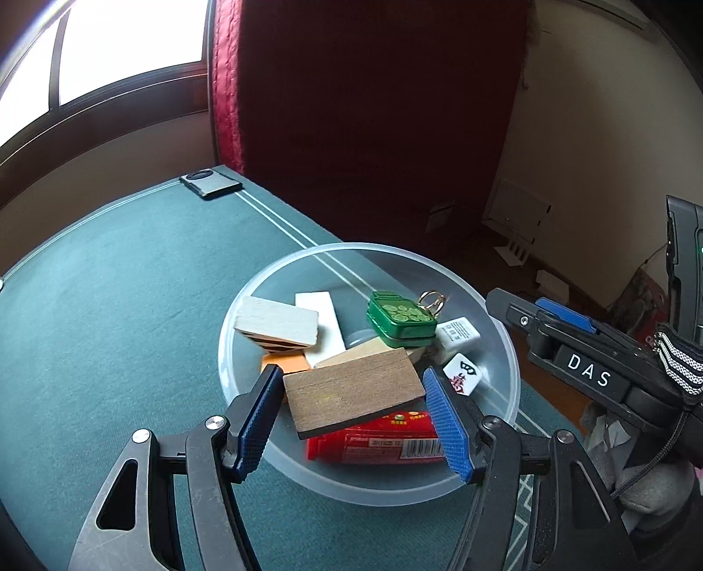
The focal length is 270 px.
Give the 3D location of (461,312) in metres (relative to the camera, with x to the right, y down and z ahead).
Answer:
(0.105, 0.014, 0.246)

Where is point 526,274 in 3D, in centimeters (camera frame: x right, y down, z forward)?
(119.0, -15.5, 156.9)

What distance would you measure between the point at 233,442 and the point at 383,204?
2.819ft

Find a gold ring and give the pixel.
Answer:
[433, 301]

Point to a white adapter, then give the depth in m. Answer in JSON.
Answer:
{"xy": [457, 336], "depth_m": 0.211}

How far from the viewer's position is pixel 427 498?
112 mm

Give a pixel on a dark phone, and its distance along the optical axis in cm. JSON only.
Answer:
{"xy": [211, 185], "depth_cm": 40.4}

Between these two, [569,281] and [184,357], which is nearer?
[184,357]

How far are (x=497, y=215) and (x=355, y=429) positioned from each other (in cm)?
203.1

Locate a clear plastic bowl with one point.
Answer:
(510, 352)

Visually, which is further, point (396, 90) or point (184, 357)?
point (396, 90)

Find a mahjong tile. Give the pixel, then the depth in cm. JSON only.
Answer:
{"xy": [462, 374], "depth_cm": 18.9}

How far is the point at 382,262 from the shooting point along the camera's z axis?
284mm

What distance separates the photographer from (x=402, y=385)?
0.11 m

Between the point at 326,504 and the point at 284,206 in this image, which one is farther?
the point at 284,206

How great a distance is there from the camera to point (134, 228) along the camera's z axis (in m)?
0.30

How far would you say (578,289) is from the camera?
4.808 ft

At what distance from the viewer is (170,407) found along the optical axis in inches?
6.02

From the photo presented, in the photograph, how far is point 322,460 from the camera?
0.14 m

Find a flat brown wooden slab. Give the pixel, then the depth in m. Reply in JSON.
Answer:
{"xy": [354, 393], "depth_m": 0.109}

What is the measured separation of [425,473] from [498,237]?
6.646ft

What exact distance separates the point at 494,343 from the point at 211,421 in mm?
218

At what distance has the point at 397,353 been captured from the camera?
4.87 inches
